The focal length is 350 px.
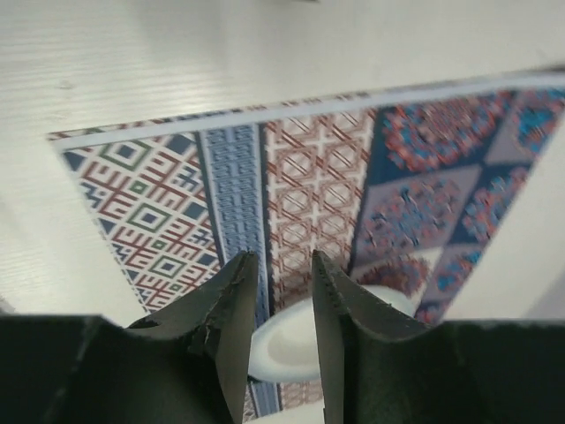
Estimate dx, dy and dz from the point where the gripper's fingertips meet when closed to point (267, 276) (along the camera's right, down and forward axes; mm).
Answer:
(-16, 45, 208)

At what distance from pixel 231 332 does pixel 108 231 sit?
0.23 meters

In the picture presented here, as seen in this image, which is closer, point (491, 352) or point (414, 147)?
point (491, 352)

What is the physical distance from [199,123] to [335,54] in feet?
0.33

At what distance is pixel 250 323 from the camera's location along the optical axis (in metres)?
0.12

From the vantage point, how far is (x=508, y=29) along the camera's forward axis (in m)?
0.24

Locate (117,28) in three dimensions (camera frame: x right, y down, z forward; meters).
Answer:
(-0.089, -0.101, 0.185)

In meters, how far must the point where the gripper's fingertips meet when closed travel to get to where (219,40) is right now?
0.14

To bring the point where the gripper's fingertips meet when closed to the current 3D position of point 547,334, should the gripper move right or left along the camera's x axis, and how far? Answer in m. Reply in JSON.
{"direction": "right", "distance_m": 0.025}

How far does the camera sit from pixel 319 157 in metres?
0.27

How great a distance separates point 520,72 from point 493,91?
0.072 ft

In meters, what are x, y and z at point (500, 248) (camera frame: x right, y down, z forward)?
(0.276, 0.042, 0.434)

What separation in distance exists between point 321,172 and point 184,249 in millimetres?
138

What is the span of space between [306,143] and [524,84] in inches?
7.18

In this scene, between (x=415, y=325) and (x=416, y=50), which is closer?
(x=415, y=325)

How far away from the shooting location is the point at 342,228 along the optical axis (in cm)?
33.7

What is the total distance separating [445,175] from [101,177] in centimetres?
29.1

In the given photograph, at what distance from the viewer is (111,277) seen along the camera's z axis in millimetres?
310

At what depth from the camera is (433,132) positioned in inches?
11.15

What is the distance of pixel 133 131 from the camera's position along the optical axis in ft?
0.74

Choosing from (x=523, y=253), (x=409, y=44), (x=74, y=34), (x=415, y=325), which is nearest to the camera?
(x=415, y=325)

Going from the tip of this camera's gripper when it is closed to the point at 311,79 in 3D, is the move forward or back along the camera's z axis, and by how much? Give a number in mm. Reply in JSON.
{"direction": "forward", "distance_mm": 81}

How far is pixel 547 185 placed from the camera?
370 mm

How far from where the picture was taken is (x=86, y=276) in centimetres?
30.1

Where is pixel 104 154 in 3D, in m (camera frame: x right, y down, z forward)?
(-0.119, -0.041, 0.230)

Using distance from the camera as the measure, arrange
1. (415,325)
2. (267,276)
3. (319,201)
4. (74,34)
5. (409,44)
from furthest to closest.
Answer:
(267,276) → (319,201) → (409,44) → (74,34) → (415,325)

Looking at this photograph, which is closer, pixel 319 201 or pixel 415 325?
pixel 415 325
